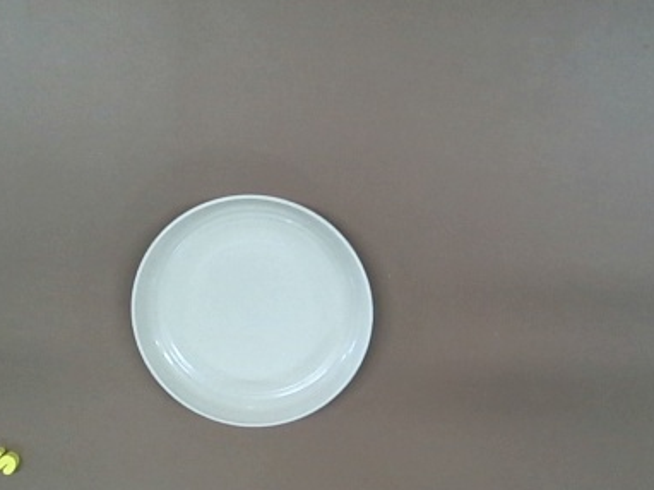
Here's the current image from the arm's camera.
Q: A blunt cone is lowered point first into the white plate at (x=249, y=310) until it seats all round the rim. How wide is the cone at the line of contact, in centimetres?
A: 19 centimeters
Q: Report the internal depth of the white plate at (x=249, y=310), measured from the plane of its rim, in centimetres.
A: 2 centimeters
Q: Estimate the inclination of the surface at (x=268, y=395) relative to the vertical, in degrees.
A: 68°
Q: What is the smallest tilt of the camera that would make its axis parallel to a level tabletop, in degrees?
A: 81°
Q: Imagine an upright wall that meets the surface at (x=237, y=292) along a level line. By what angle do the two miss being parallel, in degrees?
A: 89°
